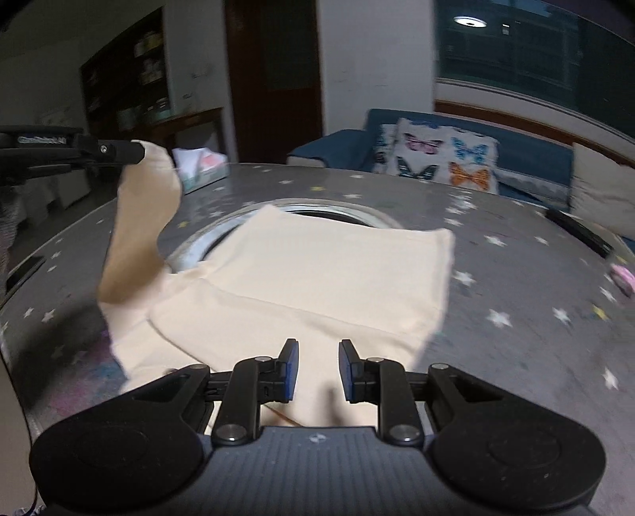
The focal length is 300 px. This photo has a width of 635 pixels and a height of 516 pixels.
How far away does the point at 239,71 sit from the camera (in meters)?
1.982

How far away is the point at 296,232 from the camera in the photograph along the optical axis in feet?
1.292

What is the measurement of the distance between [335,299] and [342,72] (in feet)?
6.612

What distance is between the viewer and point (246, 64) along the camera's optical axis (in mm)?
1992

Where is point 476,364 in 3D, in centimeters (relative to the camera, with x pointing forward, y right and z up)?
(20.8, 12.9, -7.3)

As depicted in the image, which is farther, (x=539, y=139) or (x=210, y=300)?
(x=539, y=139)

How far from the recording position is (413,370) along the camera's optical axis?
211 millimetres

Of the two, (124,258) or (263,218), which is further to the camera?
(263,218)

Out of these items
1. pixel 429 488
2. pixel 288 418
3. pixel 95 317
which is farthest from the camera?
pixel 95 317

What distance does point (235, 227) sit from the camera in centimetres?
42.8

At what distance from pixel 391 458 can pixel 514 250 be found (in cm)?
39.9

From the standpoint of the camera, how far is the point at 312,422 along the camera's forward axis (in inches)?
7.03

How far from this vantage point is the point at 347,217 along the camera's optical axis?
0.434m

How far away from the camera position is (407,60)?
4.872 feet

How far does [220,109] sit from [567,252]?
104.70 inches

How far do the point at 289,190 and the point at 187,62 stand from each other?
2643 mm

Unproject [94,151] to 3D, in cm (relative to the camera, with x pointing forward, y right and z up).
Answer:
(14.2, -15.0, 8.3)

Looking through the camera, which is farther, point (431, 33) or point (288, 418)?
point (431, 33)

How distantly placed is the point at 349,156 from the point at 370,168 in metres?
0.173

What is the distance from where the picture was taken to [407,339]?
220 mm

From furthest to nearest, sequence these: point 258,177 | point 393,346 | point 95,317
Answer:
point 258,177 > point 95,317 > point 393,346

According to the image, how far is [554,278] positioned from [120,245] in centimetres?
48.7

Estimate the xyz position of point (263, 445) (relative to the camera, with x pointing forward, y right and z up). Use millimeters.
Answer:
(52, -11, -35)
